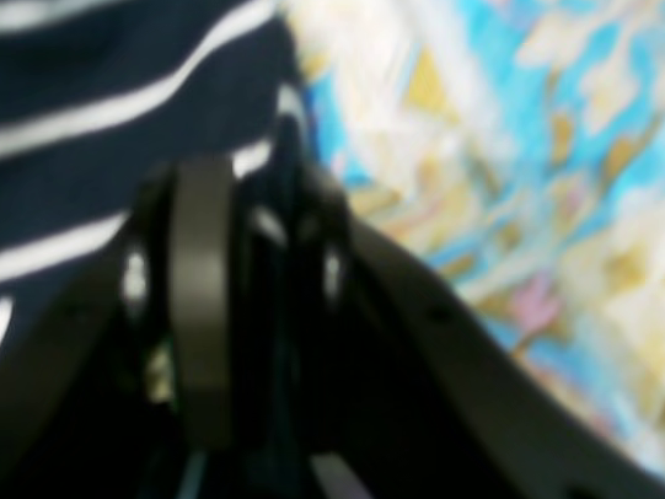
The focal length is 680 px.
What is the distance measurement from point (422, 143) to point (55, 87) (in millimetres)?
79

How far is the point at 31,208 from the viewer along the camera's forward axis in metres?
0.127

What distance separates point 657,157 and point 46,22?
0.137 metres

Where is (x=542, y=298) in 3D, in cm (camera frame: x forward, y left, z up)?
(15.3, -4.5, -1.1)

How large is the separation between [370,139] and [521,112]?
0.035 m

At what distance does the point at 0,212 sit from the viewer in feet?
0.415

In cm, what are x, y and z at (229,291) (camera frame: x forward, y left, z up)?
(9.3, 1.5, -0.6)

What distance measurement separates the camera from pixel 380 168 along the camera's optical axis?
15.2 centimetres

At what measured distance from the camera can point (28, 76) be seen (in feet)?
0.427

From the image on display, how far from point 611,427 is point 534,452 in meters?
0.097

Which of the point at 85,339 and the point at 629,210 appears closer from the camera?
the point at 85,339

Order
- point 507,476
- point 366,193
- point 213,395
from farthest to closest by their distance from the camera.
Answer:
point 366,193, point 213,395, point 507,476

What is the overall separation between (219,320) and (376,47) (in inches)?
3.48

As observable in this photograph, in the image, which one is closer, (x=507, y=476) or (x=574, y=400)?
(x=507, y=476)

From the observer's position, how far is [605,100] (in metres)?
0.162

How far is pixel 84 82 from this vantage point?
13.2cm

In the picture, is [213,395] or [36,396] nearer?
[36,396]

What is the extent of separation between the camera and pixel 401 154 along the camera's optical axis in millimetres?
153

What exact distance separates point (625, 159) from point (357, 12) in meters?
0.069

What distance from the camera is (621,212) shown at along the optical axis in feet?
0.520

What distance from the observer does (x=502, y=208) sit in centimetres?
15.4

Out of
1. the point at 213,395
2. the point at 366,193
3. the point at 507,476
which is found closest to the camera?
the point at 507,476

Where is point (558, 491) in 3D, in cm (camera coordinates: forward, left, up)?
(6.0, -1.9, -2.1)
